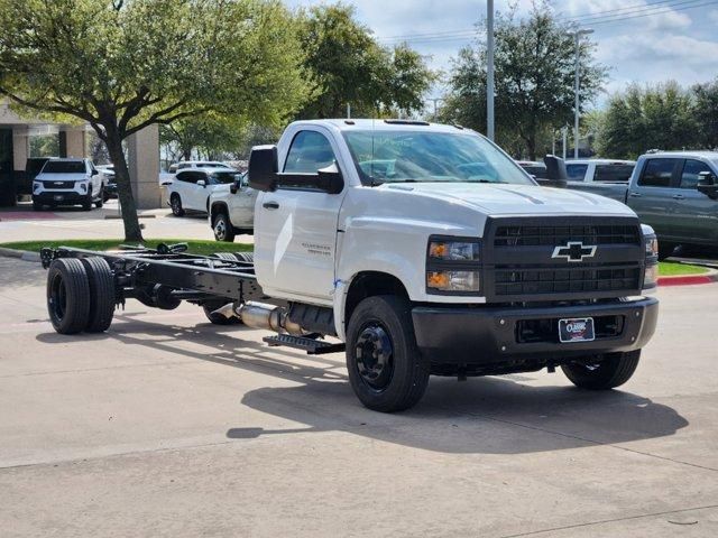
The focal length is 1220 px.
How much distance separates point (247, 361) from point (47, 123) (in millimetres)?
35336

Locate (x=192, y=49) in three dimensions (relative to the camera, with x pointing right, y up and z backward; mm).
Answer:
(-3265, 4299, -23828)

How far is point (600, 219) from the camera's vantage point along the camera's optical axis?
866 centimetres

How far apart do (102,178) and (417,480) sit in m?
41.4

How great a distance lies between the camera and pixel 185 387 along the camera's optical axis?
9906 millimetres

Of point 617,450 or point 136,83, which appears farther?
point 136,83

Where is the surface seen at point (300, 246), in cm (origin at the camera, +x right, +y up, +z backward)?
(-47, 19, -980)

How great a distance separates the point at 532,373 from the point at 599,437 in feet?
9.15

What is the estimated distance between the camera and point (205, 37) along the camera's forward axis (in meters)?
23.8

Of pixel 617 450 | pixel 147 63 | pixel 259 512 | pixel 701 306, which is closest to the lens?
pixel 259 512

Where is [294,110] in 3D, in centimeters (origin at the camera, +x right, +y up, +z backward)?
(-144, 355, -2722)

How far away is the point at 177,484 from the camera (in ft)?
22.3

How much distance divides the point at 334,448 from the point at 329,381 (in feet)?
8.58

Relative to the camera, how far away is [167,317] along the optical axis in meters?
14.6

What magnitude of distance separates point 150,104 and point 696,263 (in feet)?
39.7

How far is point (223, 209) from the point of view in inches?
1142

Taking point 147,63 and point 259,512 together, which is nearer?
point 259,512

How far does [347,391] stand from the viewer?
9.76m

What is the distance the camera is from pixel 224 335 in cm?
1304

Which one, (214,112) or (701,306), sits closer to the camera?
(701,306)

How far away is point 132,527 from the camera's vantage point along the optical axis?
5996mm

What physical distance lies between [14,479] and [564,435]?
11.6 ft

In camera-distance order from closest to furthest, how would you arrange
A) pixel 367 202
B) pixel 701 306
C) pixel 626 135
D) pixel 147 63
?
pixel 367 202, pixel 701 306, pixel 147 63, pixel 626 135
